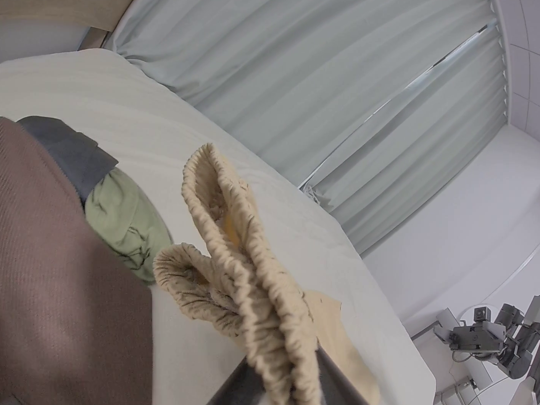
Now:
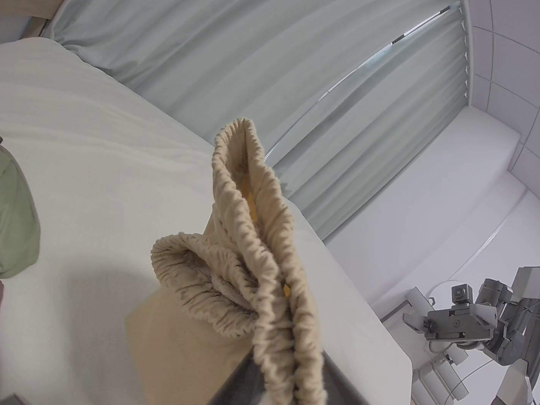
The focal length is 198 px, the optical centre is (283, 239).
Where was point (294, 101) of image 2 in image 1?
[342, 123]
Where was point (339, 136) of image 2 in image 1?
[382, 156]
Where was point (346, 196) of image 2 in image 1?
[386, 212]
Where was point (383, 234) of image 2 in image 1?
[419, 252]
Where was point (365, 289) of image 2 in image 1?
[397, 306]
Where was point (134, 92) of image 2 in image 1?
[196, 110]
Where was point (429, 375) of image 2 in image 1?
[451, 398]
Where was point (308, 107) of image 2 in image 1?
[354, 128]
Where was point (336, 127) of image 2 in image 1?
[379, 147]
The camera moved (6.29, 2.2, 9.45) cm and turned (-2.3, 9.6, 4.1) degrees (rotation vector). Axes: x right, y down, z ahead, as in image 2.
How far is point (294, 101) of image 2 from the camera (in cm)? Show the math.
Same point in image 1: (342, 123)
Lens distortion: too large to triangulate
Depth by eye: about 104.5 cm
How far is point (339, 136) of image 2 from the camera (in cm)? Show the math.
Same point in image 1: (382, 156)
Lens distortion: too large to triangulate
Depth by eye: about 134.0 cm
